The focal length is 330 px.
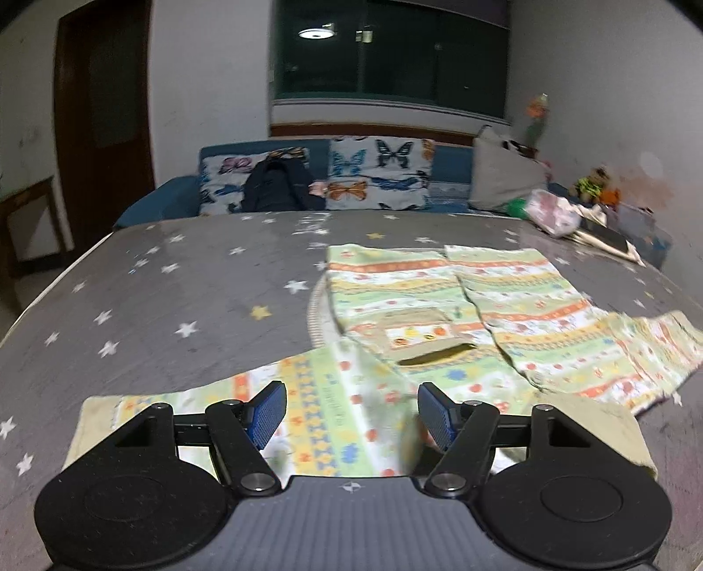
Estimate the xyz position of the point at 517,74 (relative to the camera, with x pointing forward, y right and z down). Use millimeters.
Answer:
(2103, 1484, -2111)

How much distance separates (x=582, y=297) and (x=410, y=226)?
0.306m

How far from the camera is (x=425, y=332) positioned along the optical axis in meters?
0.298

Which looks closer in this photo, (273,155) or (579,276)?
(579,276)

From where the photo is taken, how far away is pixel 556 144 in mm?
1921

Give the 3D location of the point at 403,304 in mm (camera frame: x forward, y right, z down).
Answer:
(329, 50, -4)

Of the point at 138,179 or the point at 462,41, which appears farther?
the point at 462,41

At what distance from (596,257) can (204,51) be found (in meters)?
2.180

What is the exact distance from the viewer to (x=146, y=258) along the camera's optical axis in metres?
0.423

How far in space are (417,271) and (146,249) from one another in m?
0.426

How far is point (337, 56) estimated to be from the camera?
6.781ft

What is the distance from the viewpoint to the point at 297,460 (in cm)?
18.1

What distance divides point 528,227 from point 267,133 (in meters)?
1.735

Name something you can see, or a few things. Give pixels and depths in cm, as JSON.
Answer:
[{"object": "starred table", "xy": [175, 286], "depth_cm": 35.4}, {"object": "shirt", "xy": [439, 307], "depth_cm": 32.7}]

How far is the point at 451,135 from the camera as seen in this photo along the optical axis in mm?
2045

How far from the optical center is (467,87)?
7.565ft

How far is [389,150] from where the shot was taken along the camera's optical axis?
5.600 ft

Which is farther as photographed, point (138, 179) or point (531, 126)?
point (531, 126)
